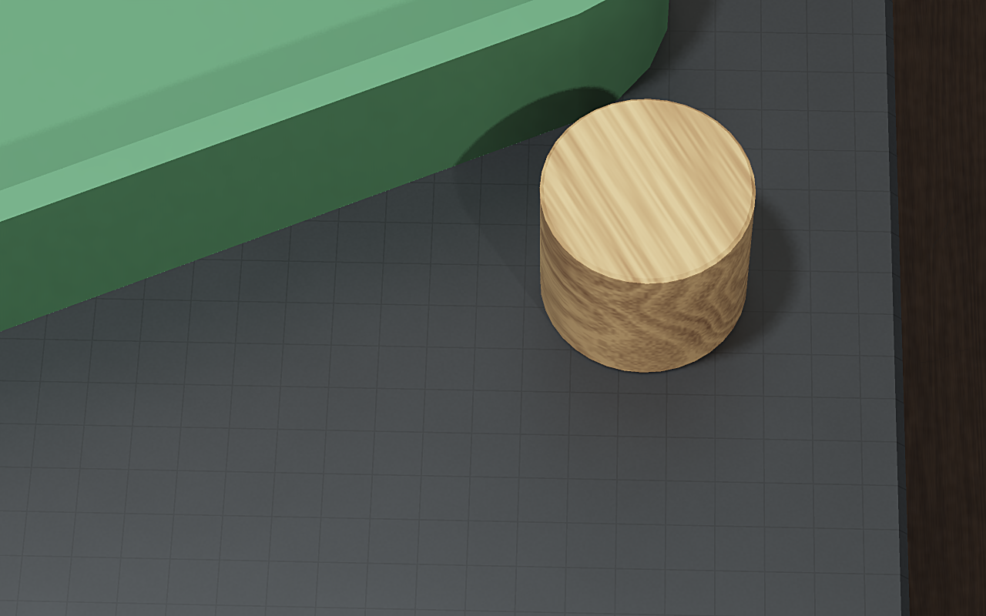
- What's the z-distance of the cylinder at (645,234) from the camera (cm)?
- 77.3 cm.
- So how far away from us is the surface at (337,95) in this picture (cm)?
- 78.8 cm.
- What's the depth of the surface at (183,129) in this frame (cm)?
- 78.5 cm.
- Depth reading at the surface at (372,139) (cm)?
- 80.7 cm.
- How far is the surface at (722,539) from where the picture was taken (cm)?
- 78.4 cm.
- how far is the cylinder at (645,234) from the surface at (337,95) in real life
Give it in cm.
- 7.4 cm.
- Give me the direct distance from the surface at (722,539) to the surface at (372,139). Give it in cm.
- 11.7 cm.
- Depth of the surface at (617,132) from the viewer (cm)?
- 78.6 cm.
